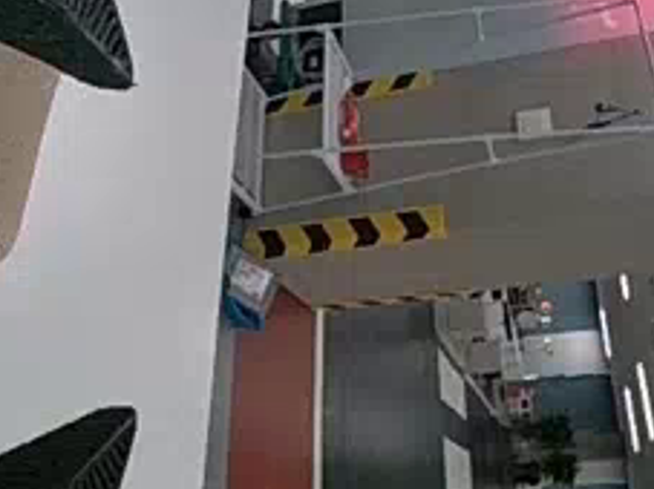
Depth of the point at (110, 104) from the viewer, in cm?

49.7

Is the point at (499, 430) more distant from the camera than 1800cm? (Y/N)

N.

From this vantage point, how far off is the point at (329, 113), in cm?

218.5

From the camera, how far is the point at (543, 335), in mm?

12913

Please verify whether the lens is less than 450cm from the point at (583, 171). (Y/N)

Y.

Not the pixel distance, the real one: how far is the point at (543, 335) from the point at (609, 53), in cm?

1149.1

